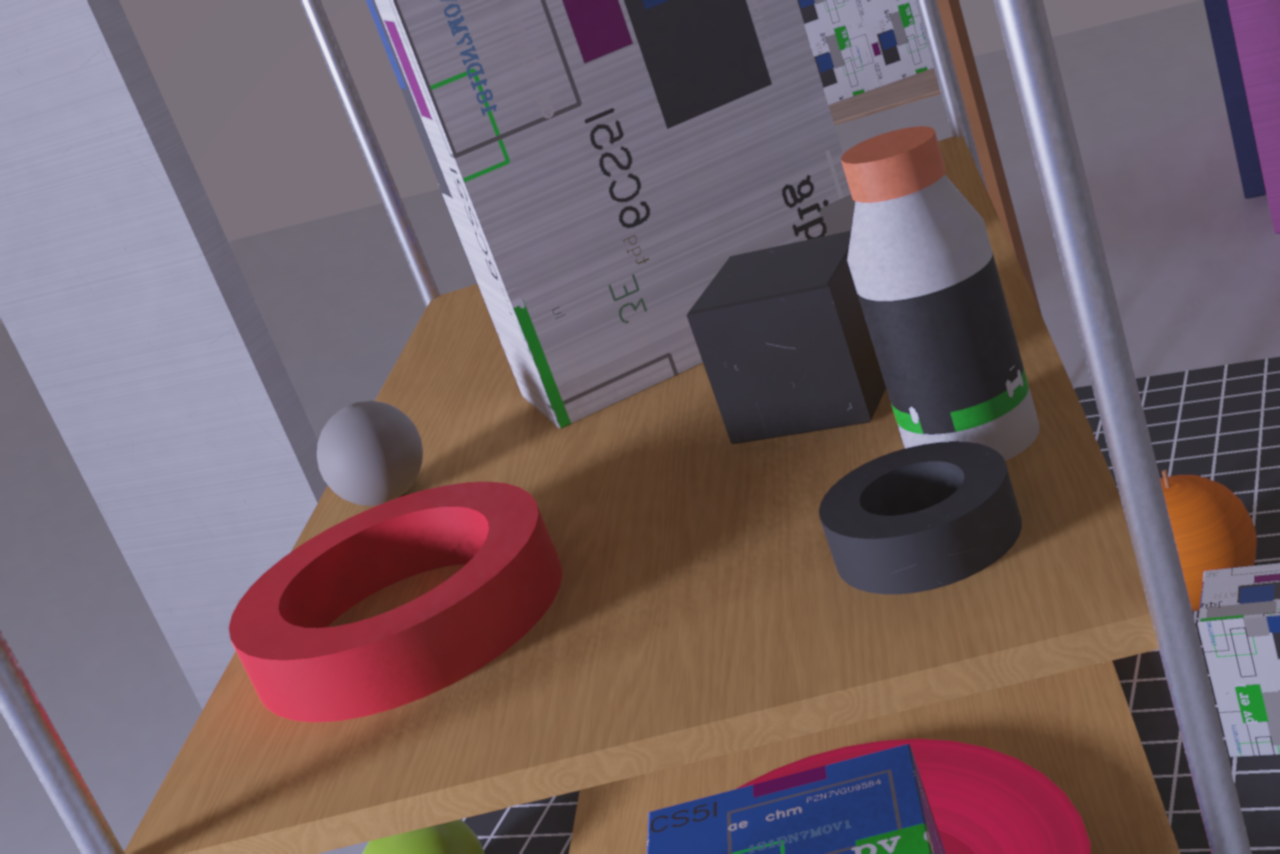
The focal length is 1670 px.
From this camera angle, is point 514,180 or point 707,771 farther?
point 707,771

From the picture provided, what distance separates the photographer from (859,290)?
529mm

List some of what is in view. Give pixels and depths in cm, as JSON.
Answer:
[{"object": "bottle", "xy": [934, 299], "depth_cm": 51.3}]

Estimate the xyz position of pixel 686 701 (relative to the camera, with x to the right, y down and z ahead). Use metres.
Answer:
(0.013, 0.077, 0.468)

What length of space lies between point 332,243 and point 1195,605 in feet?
16.389

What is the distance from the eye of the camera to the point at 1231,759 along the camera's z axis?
2.686 feet

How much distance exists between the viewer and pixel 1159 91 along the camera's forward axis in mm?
4066

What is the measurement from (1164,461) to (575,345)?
56.7cm

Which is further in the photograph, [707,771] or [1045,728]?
[707,771]

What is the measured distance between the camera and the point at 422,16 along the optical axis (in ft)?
2.072

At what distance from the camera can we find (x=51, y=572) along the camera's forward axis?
3597 millimetres

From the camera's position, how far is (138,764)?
263.6 centimetres

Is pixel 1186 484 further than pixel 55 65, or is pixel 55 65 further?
pixel 55 65

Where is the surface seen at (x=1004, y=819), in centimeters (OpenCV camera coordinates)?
(17.5, 18.9, 80.1)

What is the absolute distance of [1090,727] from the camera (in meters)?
0.860

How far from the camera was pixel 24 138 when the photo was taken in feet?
6.729

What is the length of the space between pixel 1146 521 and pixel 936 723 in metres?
0.514

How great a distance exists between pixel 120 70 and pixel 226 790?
1.614 metres
